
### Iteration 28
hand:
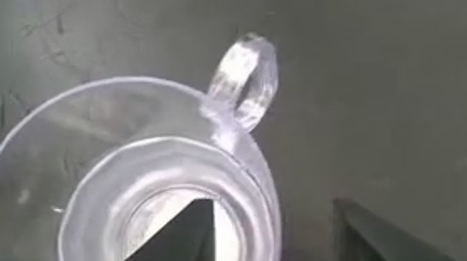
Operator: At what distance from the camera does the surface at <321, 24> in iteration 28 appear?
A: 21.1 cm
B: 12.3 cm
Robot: A

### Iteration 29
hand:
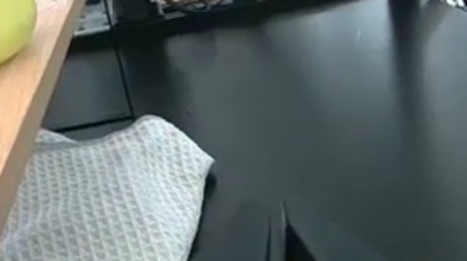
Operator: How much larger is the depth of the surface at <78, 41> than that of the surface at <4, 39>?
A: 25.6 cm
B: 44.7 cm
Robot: B
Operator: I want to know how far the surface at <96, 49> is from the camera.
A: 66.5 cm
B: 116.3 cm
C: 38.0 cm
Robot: A
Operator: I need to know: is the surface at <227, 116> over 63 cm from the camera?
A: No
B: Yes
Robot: A
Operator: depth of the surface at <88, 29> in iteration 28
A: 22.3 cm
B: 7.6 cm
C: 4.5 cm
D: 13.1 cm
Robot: A
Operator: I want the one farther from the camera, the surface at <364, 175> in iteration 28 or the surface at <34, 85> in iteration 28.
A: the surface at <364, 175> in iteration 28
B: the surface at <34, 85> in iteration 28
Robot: B
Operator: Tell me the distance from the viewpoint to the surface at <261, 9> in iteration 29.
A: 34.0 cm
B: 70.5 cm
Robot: B
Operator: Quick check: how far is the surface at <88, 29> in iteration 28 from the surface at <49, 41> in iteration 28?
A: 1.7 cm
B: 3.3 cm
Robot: A
